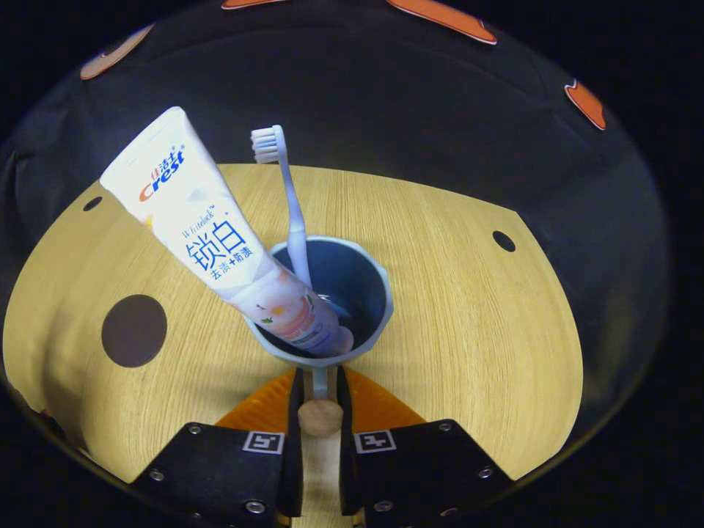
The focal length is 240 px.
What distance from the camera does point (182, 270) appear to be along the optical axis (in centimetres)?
20.7

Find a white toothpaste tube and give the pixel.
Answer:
(205,234)

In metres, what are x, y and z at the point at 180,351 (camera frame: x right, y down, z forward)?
(-0.151, 0.090, 0.154)

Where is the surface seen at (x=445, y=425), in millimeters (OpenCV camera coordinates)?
(41, 70, 66)

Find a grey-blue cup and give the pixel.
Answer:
(384,301)

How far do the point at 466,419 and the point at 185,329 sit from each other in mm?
294

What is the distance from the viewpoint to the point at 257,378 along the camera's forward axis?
6.35 inches

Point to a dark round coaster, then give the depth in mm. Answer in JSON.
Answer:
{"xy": [134, 330], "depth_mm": 149}

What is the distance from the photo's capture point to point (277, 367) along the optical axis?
172mm

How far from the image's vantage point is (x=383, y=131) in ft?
0.962

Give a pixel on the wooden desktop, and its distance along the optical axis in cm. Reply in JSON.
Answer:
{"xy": [477, 337], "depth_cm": 22.6}

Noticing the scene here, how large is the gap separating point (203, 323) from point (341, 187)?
0.291 meters

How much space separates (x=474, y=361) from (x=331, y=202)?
0.964ft

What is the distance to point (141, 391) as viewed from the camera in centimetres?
11.5

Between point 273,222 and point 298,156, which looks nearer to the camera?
point 273,222

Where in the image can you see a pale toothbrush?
[289, 204]

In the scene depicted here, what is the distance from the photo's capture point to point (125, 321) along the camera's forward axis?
0.150 meters

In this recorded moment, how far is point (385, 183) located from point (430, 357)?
31.5 centimetres

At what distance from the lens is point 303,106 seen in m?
0.251

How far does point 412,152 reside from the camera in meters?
0.327

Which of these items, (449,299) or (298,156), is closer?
(449,299)

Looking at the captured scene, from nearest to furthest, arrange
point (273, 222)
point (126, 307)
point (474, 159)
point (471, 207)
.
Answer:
point (126, 307) → point (273, 222) → point (474, 159) → point (471, 207)
